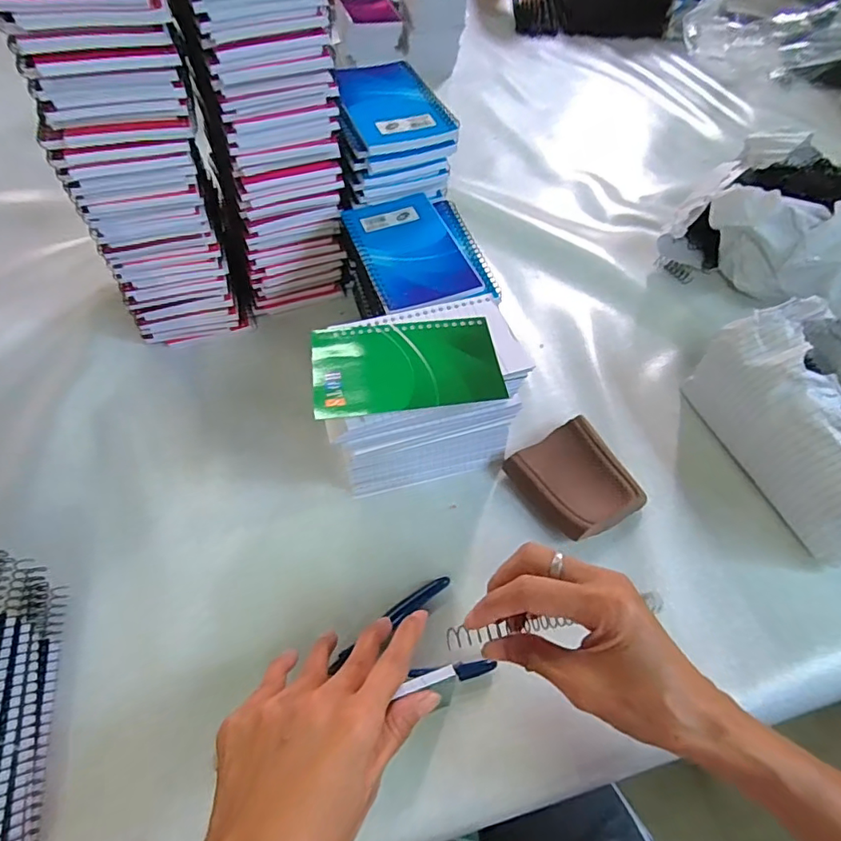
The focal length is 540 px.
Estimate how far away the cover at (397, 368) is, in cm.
38.0
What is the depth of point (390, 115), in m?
0.47
